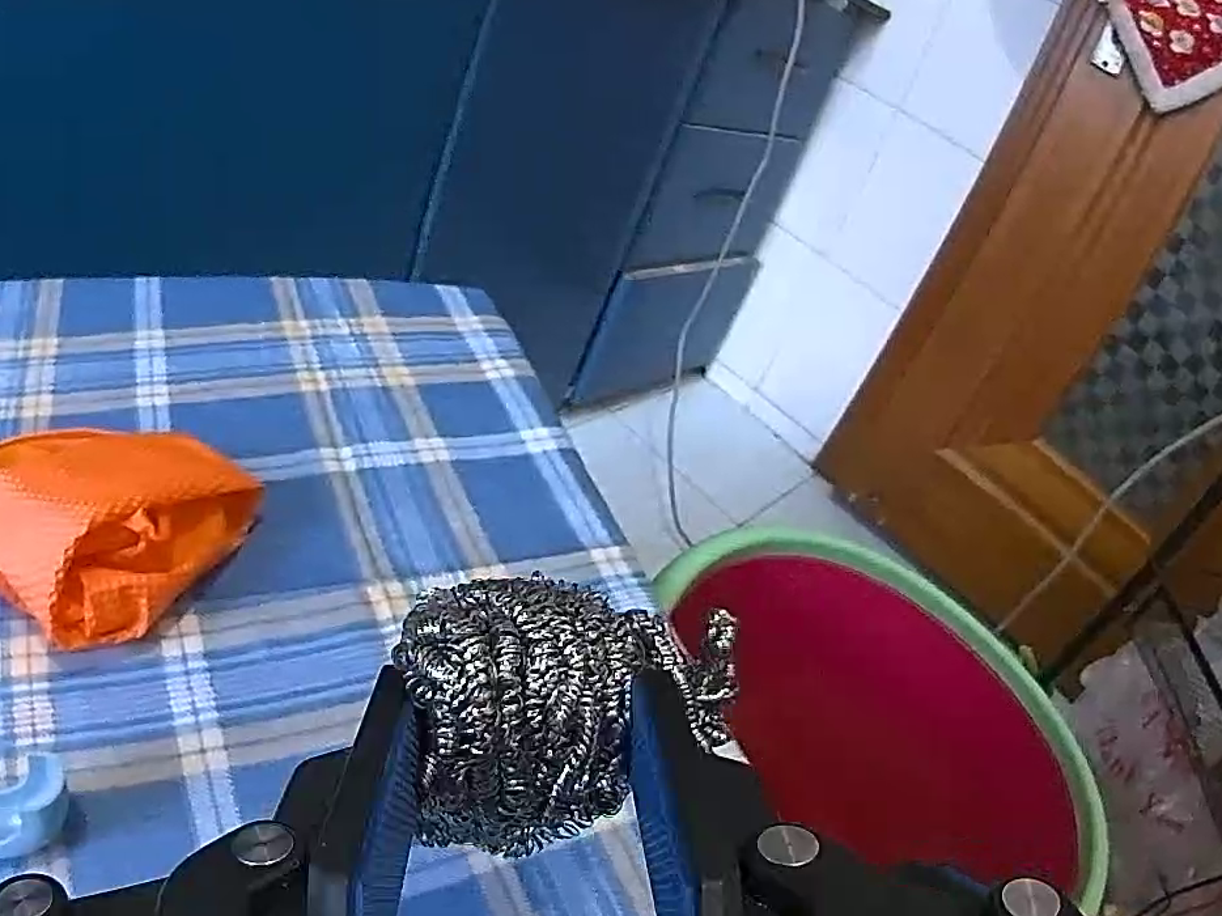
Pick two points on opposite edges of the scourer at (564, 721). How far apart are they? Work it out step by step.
Actual size ≈ 4.1 cm
Endpoints: (564, 580), (564, 839)
Size in the image = 839 − 580 = 259 px
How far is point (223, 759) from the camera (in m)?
0.198
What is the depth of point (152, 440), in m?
0.238
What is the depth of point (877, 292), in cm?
125.4
